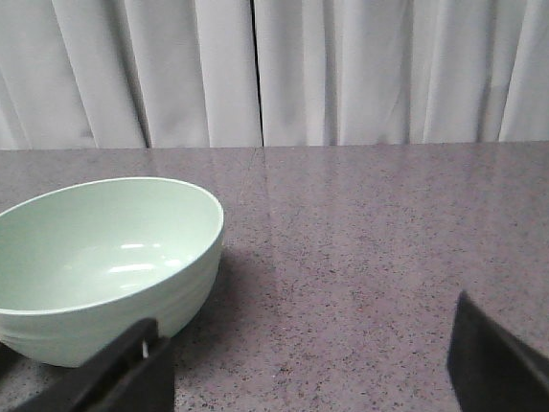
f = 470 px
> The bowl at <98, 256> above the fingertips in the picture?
yes
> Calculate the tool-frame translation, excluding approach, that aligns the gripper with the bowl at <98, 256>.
left: 20.0 cm, then down: 12.4 cm
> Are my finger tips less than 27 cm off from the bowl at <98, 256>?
no
